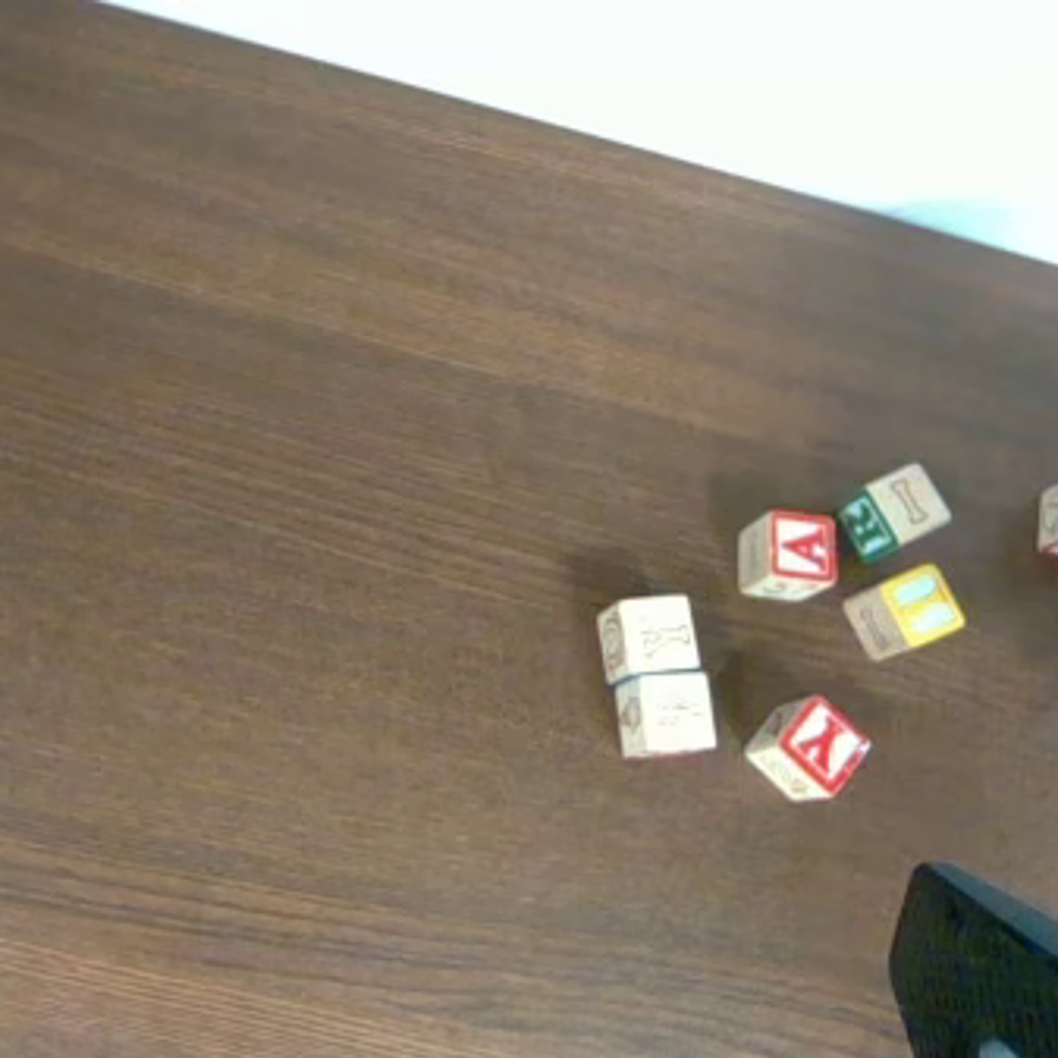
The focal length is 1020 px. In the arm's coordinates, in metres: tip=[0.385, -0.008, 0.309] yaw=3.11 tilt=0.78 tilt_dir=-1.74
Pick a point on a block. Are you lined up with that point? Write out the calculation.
Block: pixel (811, 748)
Where the gripper would land if lowered vertically: (290, 903)
Error right in the picture: about 0.205 m
Error up in the picture: about 0.061 m
Picture right, in the arm's axes = (cos(yaw), sin(yaw)) = (cos(3.11), sin(3.11)) = (-1.000, 0.032)
Picture up, in the arm's axes = (-sin(yaw), cos(yaw)) = (-0.032, -1.000)
Move = error right * picture right + error up * picture up = 0.205 * (-1.000, 0.032) + 0.061 * (-0.032, -1.000) = (-0.207, -0.054) m
New position = tip + move = (0.385, -0.008) + (-0.207, -0.054) = (0.178, -0.062) m
Distance to move = sqrt((-0.207)^2 + (-0.054)^2) = 0.214 m
Lined up (within 0.02 m)? 0.214 >= 0.02, so no
